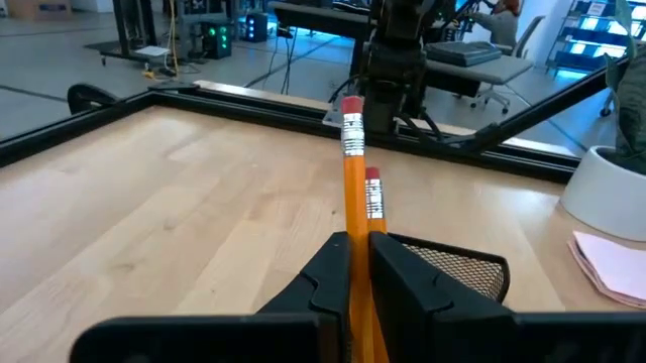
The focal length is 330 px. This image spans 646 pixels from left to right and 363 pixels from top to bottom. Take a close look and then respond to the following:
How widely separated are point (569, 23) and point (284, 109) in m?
5.17

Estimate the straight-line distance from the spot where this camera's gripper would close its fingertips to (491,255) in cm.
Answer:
14.4

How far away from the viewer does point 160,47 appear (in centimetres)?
363.9

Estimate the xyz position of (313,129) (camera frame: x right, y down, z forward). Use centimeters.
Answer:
(-1.8, -8.4, 49.1)

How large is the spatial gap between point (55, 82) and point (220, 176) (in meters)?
3.44

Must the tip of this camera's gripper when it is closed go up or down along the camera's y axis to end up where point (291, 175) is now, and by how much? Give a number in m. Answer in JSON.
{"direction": "up", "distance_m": 0.030}

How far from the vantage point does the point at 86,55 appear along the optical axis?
3638 mm

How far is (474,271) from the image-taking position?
213 mm

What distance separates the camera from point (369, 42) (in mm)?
430

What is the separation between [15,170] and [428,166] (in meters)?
0.47

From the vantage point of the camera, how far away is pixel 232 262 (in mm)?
254

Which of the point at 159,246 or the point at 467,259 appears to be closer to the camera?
the point at 467,259

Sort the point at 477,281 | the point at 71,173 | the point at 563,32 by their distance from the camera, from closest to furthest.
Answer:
the point at 477,281 → the point at 71,173 → the point at 563,32

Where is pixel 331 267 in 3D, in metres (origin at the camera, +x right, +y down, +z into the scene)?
(0.001, 0.019, 0.077)

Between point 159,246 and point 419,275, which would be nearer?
point 419,275

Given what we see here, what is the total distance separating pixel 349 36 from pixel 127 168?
0.79m

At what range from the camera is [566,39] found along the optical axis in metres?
4.18

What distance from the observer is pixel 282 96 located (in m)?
0.63

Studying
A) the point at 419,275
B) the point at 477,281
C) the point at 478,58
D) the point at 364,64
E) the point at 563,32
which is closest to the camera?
the point at 419,275

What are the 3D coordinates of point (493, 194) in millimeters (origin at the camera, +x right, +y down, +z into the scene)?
(207, 11, 403)

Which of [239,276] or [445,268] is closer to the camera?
[445,268]

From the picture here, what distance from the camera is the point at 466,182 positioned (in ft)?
1.38

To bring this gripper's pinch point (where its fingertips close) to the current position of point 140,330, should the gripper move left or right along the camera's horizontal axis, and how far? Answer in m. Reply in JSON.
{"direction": "left", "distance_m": 0.030}

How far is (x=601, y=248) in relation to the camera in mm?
307

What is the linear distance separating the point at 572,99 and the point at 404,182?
235mm

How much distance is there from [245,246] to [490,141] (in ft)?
1.21

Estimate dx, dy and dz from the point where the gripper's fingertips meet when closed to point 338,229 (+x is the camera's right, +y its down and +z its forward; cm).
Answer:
(0.2, 2.2, 19.7)
